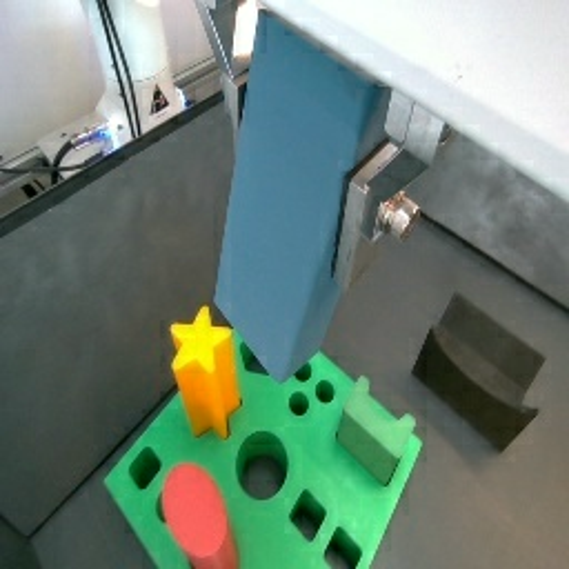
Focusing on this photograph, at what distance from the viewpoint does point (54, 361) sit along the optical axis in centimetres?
36.9

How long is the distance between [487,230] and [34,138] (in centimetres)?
89.6

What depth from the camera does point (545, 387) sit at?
448 mm

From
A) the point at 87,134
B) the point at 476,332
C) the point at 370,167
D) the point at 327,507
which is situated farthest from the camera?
the point at 87,134

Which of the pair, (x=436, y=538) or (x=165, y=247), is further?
(x=165, y=247)

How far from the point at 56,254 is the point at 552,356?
2.066ft

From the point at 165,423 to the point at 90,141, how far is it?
1.510 ft

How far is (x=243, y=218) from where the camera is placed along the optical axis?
0.488 feet

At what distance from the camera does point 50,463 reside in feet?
1.197

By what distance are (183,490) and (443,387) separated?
1.083 feet

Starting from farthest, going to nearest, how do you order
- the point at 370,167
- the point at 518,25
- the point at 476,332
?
the point at 476,332, the point at 370,167, the point at 518,25

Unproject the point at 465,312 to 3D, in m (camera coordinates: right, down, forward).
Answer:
(0.257, 0.026, 0.473)

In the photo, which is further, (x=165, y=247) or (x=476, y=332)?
(x=476, y=332)

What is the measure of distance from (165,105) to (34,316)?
352 millimetres

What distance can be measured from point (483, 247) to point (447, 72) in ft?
1.887

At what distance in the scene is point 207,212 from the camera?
0.469 m

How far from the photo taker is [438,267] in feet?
1.817

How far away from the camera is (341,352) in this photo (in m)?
0.474

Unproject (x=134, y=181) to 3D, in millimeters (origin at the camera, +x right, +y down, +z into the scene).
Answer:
(-173, -96, 417)

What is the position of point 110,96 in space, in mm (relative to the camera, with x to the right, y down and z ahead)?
(-281, -239, 578)

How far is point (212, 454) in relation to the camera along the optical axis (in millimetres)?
353

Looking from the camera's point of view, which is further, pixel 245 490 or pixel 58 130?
pixel 58 130

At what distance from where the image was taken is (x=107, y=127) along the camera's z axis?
0.615 metres
